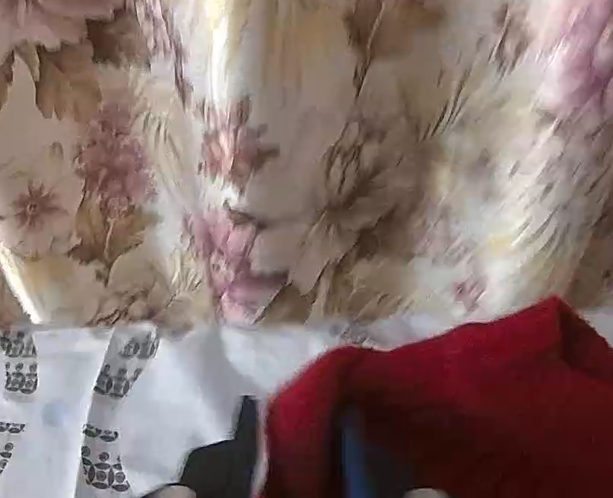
camera distance difference the spot at (x=122, y=305) vs the spot at (x=58, y=179) (centimetres):
10.8
lens-to-spot at (x=80, y=285) distance (centimetres):
43.2
distant one of the spot at (x=459, y=221), the floral curtain at pixel (x=255, y=112):
spot at (x=459, y=221)
the spot at (x=379, y=470) depth (centimetres):
8.6
the spot at (x=281, y=264) camera distance (centimetres):
33.7
